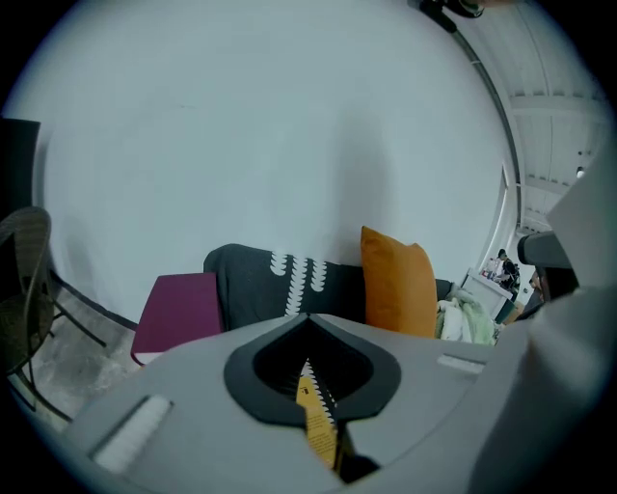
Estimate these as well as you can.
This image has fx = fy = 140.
For the point at (323, 268) versus the point at (265, 128), the deeper object is the point at (323, 268).
For the point at (415, 143) versus the point at (200, 288), the deeper object is the point at (415, 143).
Looking through the camera, the point at (201, 263) is about 15.1 inches away.
From where the picture was taken, the point at (379, 149) is about 16.1 inches away.
The depth of the point at (257, 213) is 15.2 inches.
The distance separating the point at (415, 143) and the point at (201, 263) is roughly 34.7 inches.
As the crow flies, the point at (257, 213) to the point at (323, 268) is 10.2 inches.
